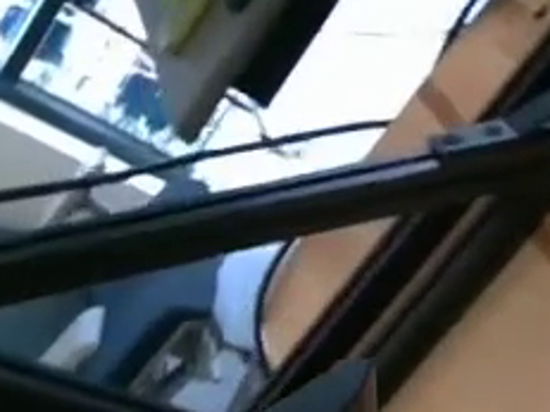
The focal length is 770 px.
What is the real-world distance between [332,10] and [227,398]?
36.7 centimetres

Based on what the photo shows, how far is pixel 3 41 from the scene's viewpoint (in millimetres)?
3304

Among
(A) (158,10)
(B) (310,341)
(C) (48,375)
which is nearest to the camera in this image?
(C) (48,375)

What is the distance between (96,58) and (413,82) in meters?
2.96

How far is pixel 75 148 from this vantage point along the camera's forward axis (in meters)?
3.44

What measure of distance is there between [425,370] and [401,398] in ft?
0.06

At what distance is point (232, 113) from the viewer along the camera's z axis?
27.54 inches

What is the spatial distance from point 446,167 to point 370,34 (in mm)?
379

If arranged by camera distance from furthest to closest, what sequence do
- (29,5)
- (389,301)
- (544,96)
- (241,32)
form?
(29,5) > (241,32) > (389,301) > (544,96)

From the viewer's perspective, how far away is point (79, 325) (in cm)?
161.1

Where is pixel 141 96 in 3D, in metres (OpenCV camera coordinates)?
(-0.518, -0.448, 3.461)

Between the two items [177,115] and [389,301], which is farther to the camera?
[177,115]

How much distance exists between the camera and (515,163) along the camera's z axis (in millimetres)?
330

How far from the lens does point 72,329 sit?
63.71 inches

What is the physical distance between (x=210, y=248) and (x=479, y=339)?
12.8 centimetres

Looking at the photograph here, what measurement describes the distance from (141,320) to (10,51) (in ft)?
6.69

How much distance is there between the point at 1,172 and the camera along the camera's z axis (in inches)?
132.36

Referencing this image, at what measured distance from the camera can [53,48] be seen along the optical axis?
10.915ft

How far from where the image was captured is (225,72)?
2.251ft

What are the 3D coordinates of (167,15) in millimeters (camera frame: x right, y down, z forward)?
(-107, -204, 899)

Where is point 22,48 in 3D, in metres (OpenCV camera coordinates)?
(-0.926, -0.596, 3.324)

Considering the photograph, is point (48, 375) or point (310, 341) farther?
point (310, 341)
